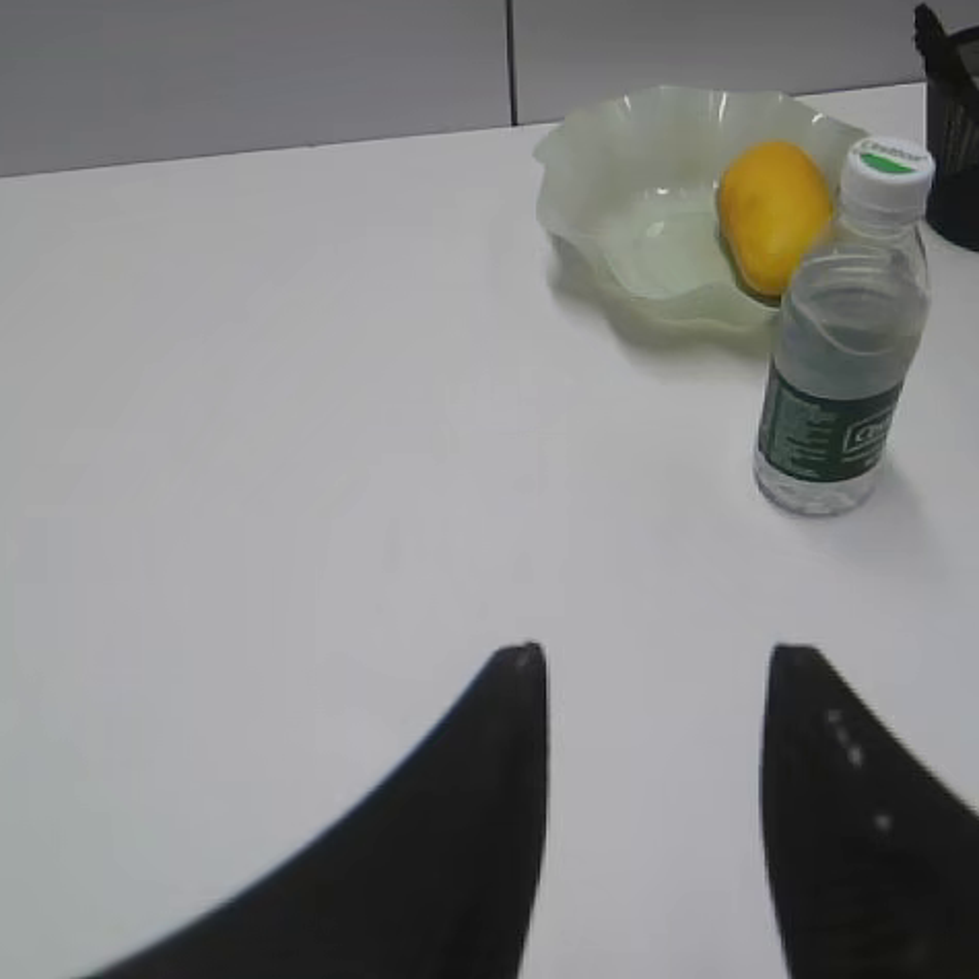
Getting the TCP in line with the bottle cap at pixel 889,170 takes eighty-six millimetres to the right and thirty-nine millimetres up.
The forward offset of the bottle cap at pixel 889,170 from the gripper's fingertips along the approach axis is two hundred sixty-eight millimetres.
